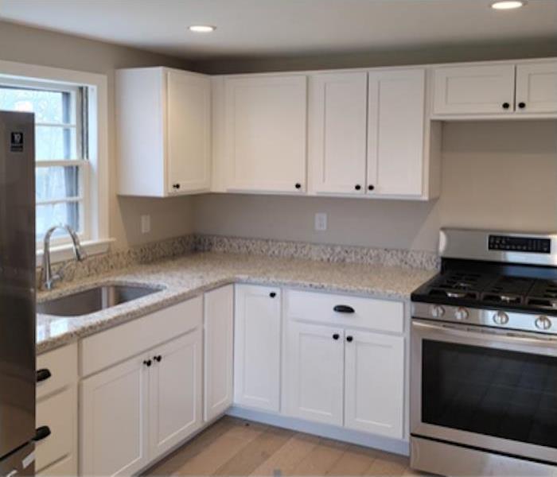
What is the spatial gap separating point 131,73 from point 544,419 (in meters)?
2.71

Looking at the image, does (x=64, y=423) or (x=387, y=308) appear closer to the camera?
(x=64, y=423)

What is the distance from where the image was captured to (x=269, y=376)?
3.72 metres

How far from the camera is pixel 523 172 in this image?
3650 mm

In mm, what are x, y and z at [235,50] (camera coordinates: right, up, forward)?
(-245, 1064, 3846)

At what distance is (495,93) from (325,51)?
3.28 ft

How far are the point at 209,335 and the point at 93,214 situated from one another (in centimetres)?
93

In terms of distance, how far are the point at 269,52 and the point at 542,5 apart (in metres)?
1.64

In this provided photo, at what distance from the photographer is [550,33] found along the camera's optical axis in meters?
3.26

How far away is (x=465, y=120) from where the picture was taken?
352 centimetres

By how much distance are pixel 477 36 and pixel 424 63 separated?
0.50 metres

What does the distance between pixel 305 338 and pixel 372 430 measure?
1.90 feet

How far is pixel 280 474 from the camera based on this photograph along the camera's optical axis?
3.30 meters

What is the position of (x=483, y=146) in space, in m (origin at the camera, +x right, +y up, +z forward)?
(1.12, 0.50, 3.72)

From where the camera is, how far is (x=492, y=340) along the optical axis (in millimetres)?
3072

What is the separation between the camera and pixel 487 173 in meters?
3.73

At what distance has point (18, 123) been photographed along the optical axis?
2.02 meters

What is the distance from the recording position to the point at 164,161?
3.69m

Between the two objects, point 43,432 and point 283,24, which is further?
point 283,24

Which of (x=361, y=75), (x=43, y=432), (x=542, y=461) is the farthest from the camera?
(x=361, y=75)

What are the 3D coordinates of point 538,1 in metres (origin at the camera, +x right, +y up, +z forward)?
(0.99, 0.91, 2.60)

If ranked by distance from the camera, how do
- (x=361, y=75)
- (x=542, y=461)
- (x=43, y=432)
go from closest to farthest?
(x=43, y=432), (x=542, y=461), (x=361, y=75)

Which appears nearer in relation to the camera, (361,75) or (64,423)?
(64,423)
